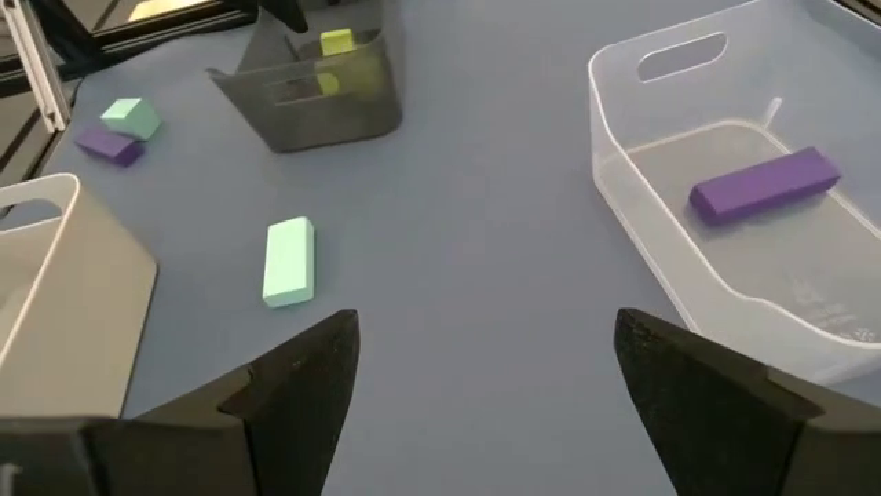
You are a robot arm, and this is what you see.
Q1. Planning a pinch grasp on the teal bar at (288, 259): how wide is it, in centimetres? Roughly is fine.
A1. I'd say 3 centimetres.

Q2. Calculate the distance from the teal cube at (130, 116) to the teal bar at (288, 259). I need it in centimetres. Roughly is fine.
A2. Approximately 27 centimetres.

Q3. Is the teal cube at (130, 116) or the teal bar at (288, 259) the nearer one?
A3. Pretty sure it's the teal bar.

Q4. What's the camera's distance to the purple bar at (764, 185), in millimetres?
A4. Its depth is about 252 millimetres.

